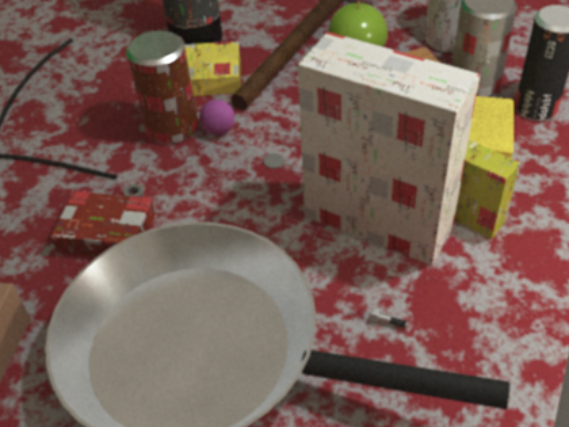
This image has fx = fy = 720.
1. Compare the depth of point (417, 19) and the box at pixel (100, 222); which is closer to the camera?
box at pixel (100, 222)
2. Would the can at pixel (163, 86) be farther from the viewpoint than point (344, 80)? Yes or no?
Yes.
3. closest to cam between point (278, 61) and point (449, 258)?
point (449, 258)
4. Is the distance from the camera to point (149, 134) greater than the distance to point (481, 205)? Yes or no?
Yes.
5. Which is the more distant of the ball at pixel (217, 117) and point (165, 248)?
ball at pixel (217, 117)
